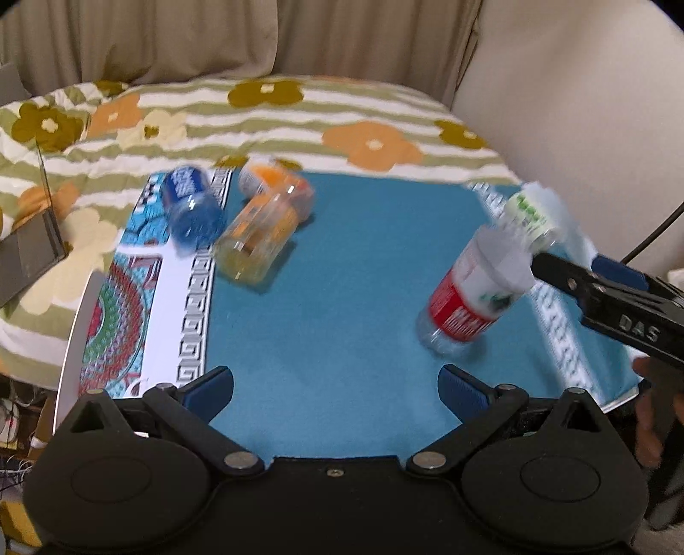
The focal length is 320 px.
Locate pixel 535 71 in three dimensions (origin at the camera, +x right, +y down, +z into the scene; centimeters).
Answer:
(73.8, -83.4, 78.4)

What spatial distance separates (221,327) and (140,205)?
22.2cm

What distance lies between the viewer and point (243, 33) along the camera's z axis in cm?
90.7

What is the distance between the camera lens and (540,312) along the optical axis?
0.37m

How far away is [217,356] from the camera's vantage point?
27.5cm

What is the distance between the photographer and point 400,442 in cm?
25.6

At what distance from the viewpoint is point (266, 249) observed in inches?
11.51

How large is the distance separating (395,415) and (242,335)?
0.523 ft

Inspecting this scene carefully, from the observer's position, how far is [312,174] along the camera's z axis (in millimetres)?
437

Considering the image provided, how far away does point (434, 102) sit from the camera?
3.880 feet

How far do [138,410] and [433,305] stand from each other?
25.3 cm

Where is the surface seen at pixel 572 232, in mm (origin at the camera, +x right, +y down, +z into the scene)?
(400, -109, 424)

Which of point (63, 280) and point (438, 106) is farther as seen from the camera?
point (438, 106)

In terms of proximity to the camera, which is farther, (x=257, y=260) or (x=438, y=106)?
(x=438, y=106)

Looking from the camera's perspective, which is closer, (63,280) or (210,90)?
(63,280)

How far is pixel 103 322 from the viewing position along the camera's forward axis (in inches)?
10.14

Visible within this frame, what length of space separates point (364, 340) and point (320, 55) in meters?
1.40

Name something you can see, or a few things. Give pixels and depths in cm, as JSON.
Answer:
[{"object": "blue-label bottle", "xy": [190, 207], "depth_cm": 29.6}]
